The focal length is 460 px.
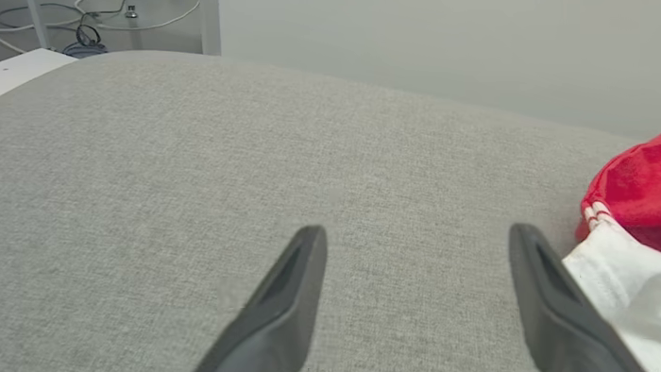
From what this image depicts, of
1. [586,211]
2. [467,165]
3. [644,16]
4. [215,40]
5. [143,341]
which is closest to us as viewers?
[143,341]

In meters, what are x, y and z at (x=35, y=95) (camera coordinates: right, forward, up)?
(-0.226, 0.390, 0.069)

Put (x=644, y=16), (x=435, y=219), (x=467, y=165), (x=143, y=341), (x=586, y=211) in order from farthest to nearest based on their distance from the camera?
1. (x=644, y=16)
2. (x=467, y=165)
3. (x=435, y=219)
4. (x=586, y=211)
5. (x=143, y=341)

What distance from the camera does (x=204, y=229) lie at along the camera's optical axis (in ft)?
0.85

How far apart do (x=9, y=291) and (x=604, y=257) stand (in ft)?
0.88

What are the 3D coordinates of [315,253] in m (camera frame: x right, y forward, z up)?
(-0.003, 0.098, -0.014)

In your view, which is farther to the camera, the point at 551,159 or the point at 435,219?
the point at 551,159

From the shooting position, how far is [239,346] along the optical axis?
75mm

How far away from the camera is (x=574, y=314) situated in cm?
7.1

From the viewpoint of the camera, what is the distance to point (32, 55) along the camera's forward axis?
0.88 metres

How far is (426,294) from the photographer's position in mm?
228

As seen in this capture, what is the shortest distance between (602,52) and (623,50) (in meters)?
0.03

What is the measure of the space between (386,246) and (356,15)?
1.610ft

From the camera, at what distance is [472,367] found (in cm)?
19.8

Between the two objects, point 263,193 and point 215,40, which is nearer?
point 263,193

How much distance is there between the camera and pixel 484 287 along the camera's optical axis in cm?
23.4

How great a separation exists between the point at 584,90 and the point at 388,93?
37.2cm

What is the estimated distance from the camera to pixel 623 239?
195 millimetres

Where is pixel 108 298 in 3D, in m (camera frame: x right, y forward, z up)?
(-0.099, 0.220, -0.051)

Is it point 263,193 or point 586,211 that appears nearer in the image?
point 586,211

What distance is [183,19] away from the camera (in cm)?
161.5

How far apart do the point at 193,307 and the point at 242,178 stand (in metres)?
0.10

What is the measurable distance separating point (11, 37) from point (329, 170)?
1373 mm
